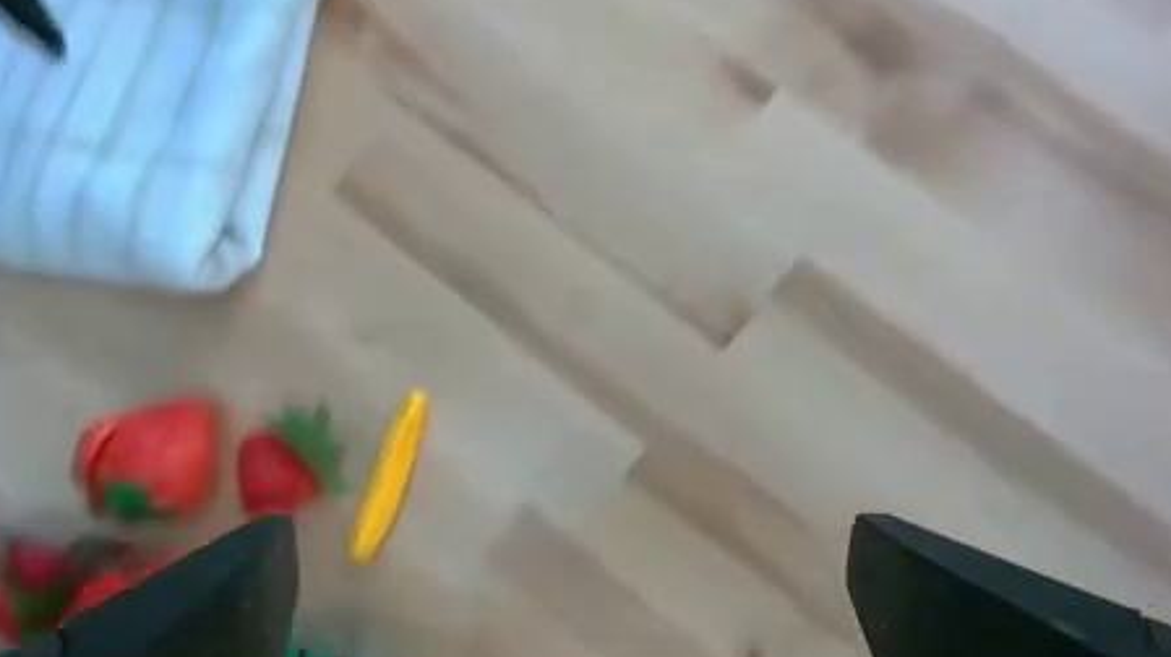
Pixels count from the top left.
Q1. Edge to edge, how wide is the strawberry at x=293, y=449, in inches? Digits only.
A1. 1.5

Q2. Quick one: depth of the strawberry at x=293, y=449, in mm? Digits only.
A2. 301

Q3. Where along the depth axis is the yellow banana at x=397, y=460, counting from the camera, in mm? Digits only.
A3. 312

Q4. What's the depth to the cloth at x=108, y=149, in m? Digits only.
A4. 0.310

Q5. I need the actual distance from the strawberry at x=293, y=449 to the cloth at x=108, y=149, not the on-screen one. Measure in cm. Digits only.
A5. 13.1

